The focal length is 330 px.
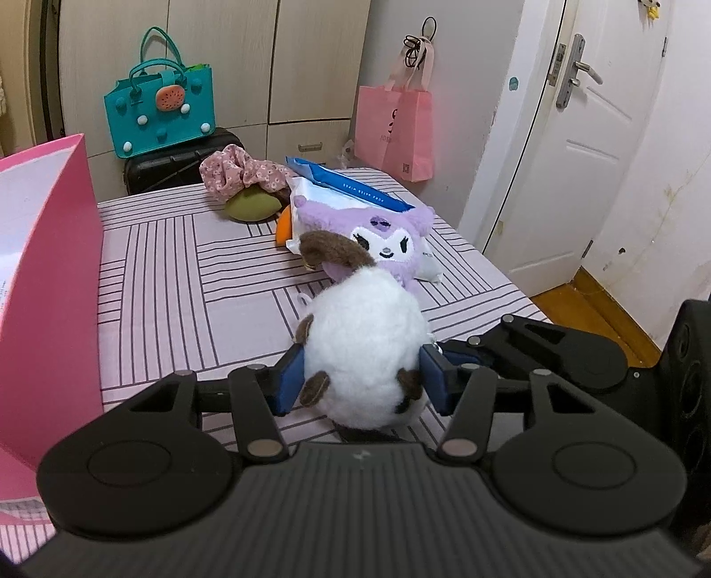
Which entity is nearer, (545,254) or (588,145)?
(588,145)

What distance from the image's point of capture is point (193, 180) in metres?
0.806

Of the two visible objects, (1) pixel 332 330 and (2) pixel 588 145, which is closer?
(1) pixel 332 330

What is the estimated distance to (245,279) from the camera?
0.263 meters

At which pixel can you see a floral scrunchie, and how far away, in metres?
(240, 171), 0.275 metres

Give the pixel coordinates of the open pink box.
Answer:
(45, 276)

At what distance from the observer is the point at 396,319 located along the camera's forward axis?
0.153 m

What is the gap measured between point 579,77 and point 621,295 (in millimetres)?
1112

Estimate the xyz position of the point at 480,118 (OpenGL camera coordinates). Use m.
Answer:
(0.302, 0.388, -0.719)

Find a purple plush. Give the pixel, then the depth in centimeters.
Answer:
(387, 245), 22.4 centimeters

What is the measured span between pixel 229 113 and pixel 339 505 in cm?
115.2

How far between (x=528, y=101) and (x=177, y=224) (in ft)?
2.668

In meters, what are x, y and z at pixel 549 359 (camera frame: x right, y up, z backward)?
(0.103, -0.046, -0.155)

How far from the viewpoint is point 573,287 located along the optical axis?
149.1 centimetres

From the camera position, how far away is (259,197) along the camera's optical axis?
0.308m

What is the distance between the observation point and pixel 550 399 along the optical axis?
0.083 m

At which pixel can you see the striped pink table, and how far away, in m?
[187,276], 0.252 m

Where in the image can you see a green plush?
[251, 207]

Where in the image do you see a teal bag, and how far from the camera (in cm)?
(160, 111), 67.4 cm

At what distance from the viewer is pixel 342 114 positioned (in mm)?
1191

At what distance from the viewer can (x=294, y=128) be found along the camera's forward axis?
112.2cm

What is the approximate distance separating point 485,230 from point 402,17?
2.501ft

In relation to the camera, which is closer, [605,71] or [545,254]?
[605,71]
